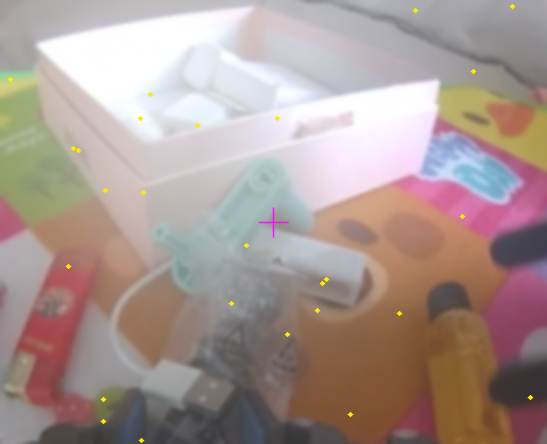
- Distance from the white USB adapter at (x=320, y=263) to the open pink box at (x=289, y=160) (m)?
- 0.053 m
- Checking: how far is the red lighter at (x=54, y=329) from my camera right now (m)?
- 0.169 m
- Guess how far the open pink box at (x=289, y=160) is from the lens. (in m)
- 0.224 m
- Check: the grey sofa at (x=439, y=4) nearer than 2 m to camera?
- Yes
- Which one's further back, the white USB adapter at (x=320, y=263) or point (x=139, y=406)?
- The white USB adapter at (x=320, y=263)
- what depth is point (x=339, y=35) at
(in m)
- 0.327 m
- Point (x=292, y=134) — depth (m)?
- 0.220 m
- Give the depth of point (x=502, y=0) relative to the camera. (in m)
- 0.794 m
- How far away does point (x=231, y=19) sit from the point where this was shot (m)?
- 0.378 m
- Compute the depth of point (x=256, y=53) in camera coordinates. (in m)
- 0.402 m
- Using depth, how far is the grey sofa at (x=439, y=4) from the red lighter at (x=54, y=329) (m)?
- 0.997 m
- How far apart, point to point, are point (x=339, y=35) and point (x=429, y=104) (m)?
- 0.093 m
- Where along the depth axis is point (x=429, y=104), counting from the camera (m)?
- 0.278 m
